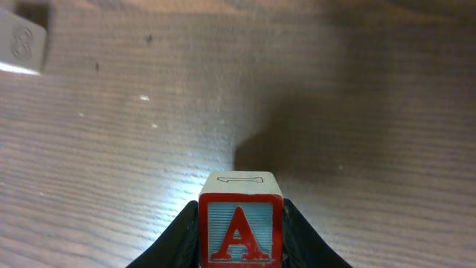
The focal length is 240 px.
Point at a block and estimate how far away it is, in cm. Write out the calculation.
Position in the image: (240, 198)
Edges: (199, 219), (281, 219)
Size in pixels = 281 - 199 = 82 px
Actual size ≈ 2.8 cm
Distance = focal length * actual size / size in pixels = 240 * 2.8 / 82 = 8.2 cm
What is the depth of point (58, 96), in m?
0.153
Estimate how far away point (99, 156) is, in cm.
14.8
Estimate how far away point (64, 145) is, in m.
0.152
